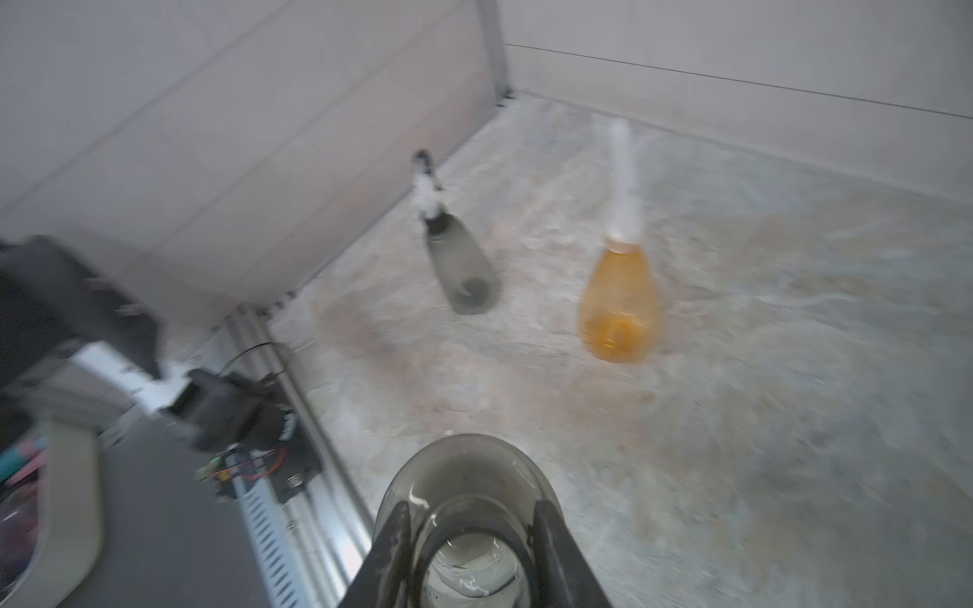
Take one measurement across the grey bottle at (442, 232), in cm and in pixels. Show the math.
True size ≈ 19.7 cm
Edges: (413, 179), (485, 311)
Apparent size = √((485 - 413)² + (311 - 179)²) = 150 px
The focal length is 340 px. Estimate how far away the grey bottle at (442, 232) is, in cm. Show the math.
Distance = focal length · true size / apparent size = 340 · 19.7 / 150 = 44.7 cm
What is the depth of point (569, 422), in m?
0.40
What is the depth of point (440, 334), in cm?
51.9
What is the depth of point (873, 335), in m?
0.35
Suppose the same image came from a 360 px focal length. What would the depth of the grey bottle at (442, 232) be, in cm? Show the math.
Distance = focal length · true size / apparent size = 360 · 19.7 / 150 = 47.3 cm
